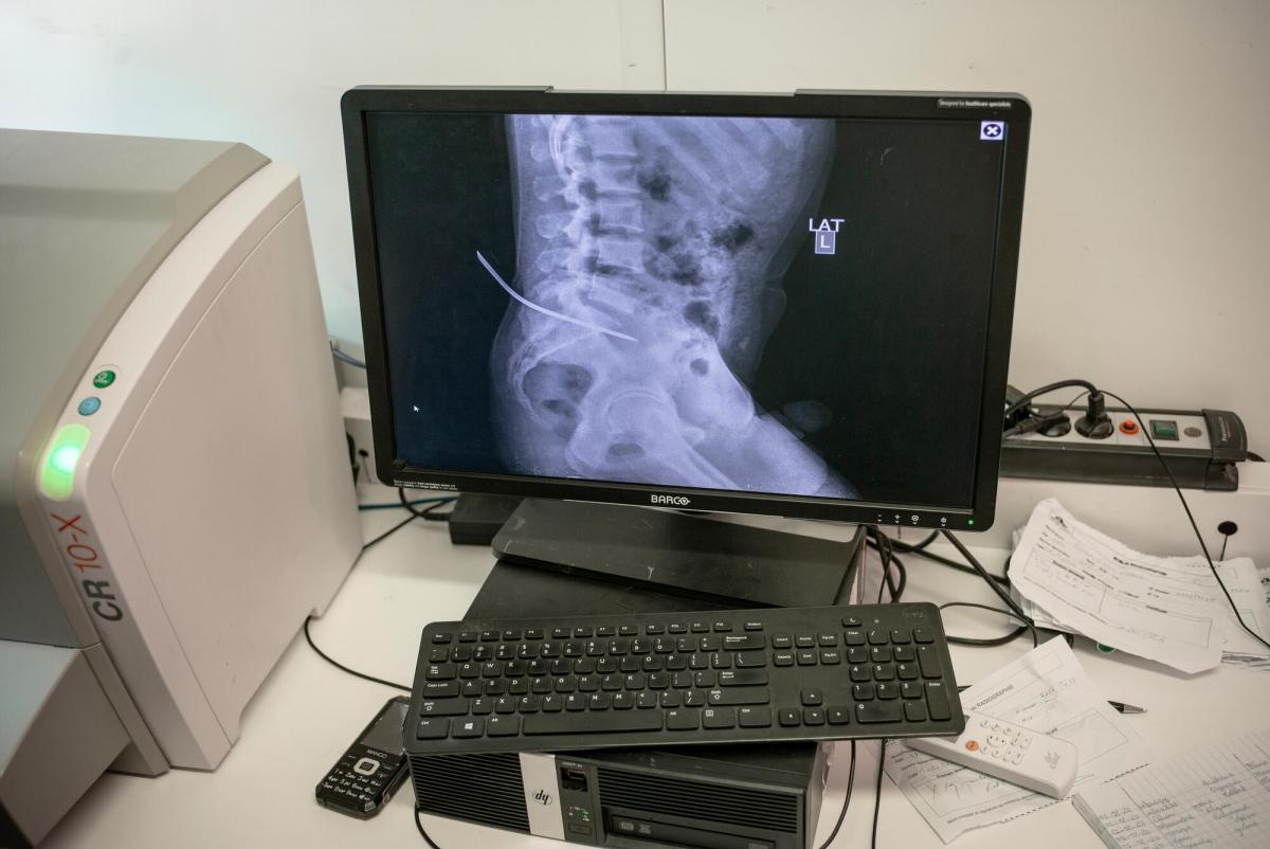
The picture puts the point at x=1252, y=47 at a depth of 139 cm.
Seen from the camera, the computer monitor lies at a depth of 131 cm.
From the viewpoint of this photo, the monitor stand is 142 cm away.
